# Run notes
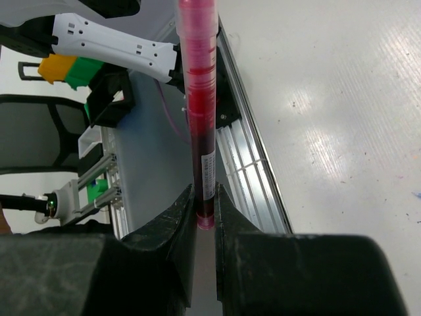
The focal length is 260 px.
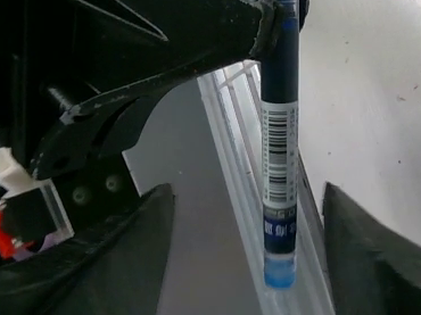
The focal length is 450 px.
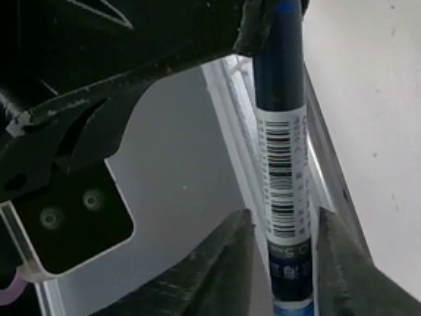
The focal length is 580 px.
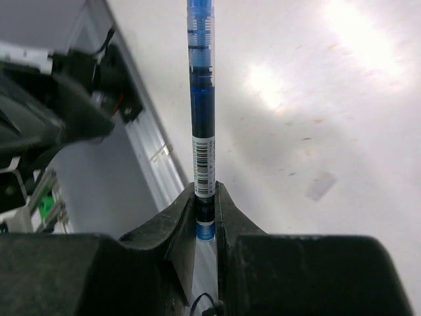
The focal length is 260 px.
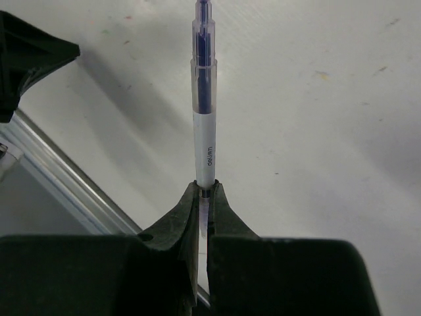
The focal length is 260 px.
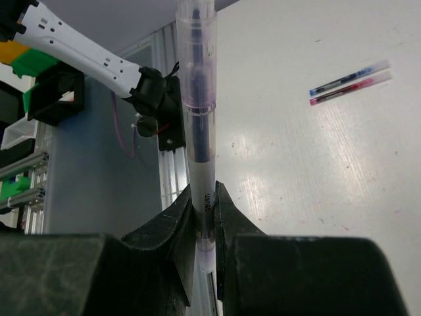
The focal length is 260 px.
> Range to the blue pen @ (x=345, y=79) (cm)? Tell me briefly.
Maybe 48.9 cm.
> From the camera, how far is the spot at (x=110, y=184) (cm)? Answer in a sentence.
I'd estimate 66.8 cm.
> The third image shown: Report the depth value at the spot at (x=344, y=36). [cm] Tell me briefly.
About 37.6 cm.
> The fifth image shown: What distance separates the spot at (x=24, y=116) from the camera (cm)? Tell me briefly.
42.6 cm, roughly.
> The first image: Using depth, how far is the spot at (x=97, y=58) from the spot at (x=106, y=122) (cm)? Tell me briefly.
roughly 44.3 cm
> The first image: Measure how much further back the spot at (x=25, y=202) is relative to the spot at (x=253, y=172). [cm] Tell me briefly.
Just about 39.3 cm.
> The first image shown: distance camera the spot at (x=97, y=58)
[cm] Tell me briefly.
About 43.7 cm.
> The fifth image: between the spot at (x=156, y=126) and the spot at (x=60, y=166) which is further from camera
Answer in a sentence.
I'd go with the spot at (x=60, y=166).
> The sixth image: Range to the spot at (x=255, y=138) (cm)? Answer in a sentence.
The spot at (x=255, y=138) sits about 53.5 cm away.
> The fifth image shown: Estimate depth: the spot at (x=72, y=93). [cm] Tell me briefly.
36.6 cm from the camera.
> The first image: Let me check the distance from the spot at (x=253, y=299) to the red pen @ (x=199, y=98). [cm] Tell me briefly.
About 6.4 cm, straight-line.
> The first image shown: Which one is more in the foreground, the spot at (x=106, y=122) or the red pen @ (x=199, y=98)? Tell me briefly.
Should be the red pen @ (x=199, y=98).
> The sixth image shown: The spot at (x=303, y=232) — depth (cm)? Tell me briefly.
About 44.5 cm.
